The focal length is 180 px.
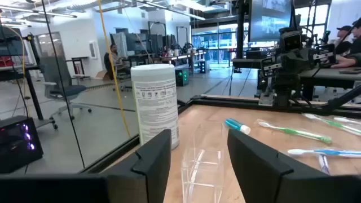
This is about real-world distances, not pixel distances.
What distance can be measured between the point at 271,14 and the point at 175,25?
4.763 m

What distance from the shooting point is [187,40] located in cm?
559.7

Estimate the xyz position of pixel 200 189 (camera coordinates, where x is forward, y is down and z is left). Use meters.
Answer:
(0.332, 0.158, -0.034)

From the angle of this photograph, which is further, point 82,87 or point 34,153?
point 82,87

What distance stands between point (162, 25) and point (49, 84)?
3.600m

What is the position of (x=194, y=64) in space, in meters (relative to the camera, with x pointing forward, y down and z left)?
(5.680, -1.203, -0.400)

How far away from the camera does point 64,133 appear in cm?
268.3

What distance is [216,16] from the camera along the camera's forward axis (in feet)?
17.781

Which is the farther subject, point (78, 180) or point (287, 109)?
point (287, 109)

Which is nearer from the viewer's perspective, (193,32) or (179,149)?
(179,149)

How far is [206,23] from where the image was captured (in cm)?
551.1

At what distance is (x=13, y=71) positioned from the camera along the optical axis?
2410 millimetres

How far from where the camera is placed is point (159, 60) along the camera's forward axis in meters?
5.025

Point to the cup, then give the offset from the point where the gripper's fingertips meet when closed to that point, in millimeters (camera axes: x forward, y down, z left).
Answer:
(200, 161), offset (308, 113, -32)

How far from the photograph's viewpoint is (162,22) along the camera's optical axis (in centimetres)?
551.6

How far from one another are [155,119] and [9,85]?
11.041 ft

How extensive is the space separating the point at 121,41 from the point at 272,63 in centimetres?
498.9

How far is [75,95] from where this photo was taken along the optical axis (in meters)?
3.421
